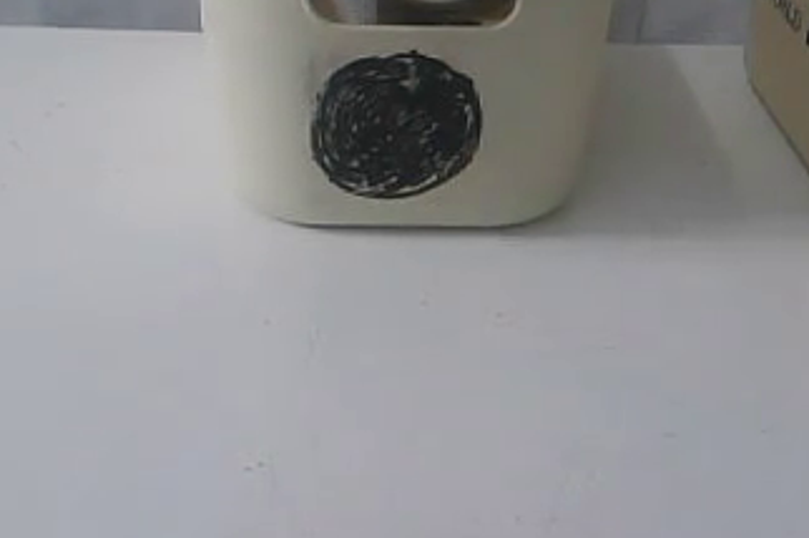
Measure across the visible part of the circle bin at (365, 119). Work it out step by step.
Actual size ~ 15.5 cm
Edges: (202, 6), (611, 6)
Size in pixels = 611 - 202 = 409 px
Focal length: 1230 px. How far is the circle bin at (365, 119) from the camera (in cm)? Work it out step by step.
Depth = focal length * actual size / size in pixels = 1230 * 15.5 / 409 = 46.6 cm
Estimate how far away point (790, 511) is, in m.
0.384
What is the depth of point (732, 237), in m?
0.523
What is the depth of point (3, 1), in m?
0.763
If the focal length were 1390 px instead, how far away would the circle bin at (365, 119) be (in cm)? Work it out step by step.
Depth = focal length * actual size / size in pixels = 1390 * 15.5 / 409 = 52.7 cm
